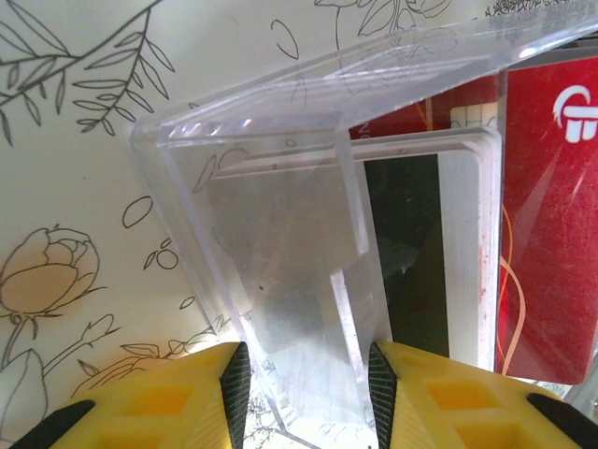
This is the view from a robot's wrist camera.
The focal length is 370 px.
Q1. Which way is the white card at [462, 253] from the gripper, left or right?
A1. Right.

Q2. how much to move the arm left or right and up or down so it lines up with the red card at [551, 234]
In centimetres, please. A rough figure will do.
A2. Right by 6 centimetres, up by 3 centimetres.

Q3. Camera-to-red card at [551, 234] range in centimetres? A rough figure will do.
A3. About 9 centimetres.

